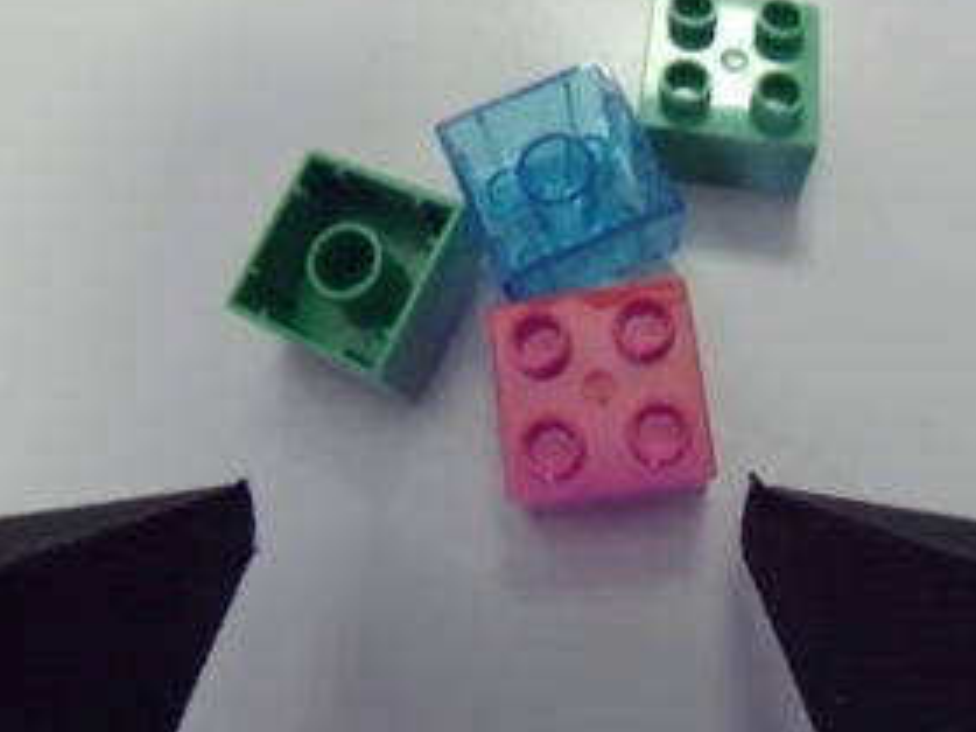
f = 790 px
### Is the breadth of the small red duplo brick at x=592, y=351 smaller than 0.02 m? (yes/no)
no

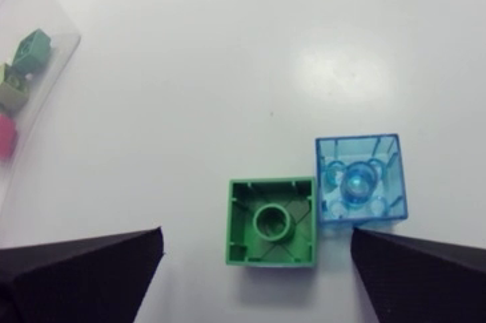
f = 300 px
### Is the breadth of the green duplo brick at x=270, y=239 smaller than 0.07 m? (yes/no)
yes

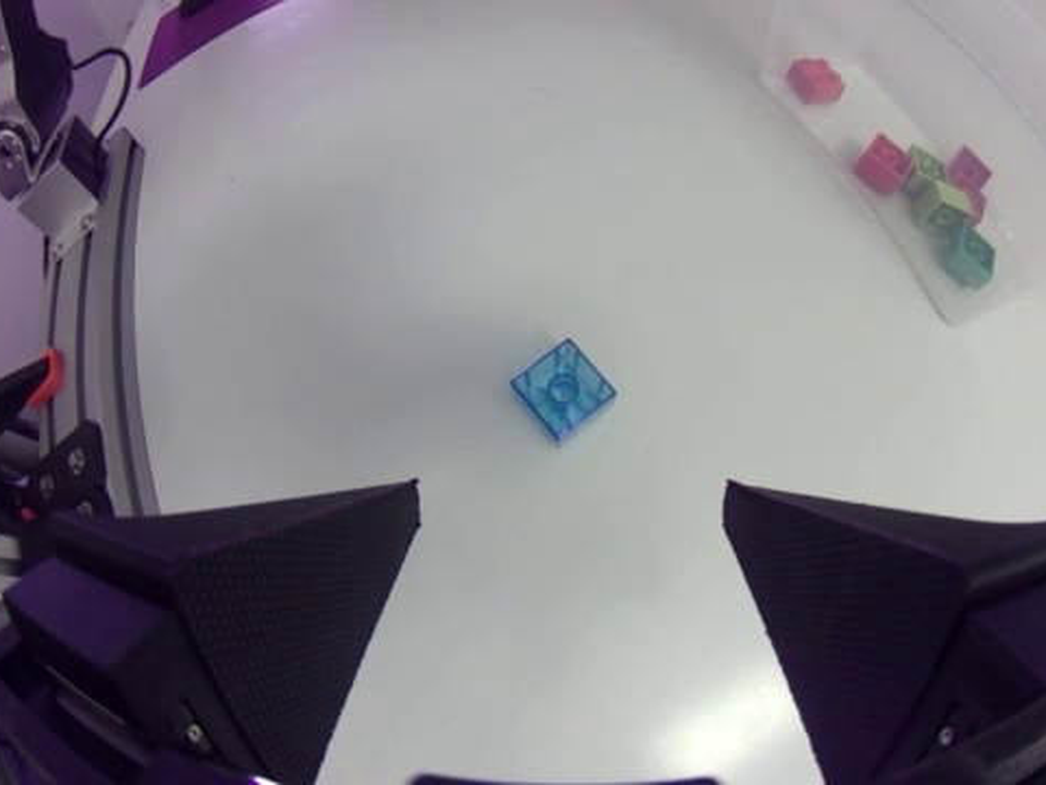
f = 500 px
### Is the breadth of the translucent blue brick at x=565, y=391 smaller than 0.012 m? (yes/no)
no

